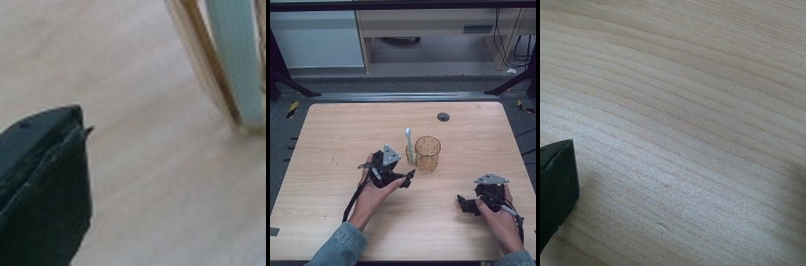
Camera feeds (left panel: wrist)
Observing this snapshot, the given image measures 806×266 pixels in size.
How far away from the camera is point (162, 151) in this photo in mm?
193

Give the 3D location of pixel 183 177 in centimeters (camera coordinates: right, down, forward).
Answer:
(1.9, 1.5, 18.5)

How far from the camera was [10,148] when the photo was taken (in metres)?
0.08

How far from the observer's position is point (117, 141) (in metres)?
0.20

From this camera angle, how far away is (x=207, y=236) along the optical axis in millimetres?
170

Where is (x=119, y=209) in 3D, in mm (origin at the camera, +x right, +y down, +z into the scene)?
(-3, 26, 184)

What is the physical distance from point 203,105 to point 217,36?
0.07 metres

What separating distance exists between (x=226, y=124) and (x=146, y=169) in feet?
0.11

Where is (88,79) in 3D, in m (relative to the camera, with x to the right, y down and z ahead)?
(-0.017, -0.022, 0.222)

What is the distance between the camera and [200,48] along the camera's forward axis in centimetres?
13.9

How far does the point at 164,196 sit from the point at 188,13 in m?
0.08

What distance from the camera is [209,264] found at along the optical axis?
0.539ft

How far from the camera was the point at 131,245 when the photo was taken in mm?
175

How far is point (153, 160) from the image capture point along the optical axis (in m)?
0.19

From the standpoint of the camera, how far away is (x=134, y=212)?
0.18 meters
